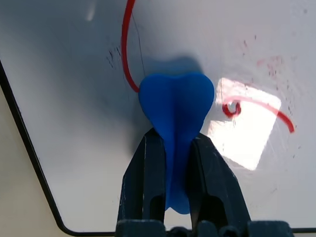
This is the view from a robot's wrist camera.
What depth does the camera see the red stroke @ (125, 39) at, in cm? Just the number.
11.1
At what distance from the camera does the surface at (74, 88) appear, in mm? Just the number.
123
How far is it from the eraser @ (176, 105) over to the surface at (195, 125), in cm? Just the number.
1.3
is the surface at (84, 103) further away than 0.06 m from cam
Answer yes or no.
Yes
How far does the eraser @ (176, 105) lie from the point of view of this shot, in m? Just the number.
0.104
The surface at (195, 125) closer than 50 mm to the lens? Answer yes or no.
No
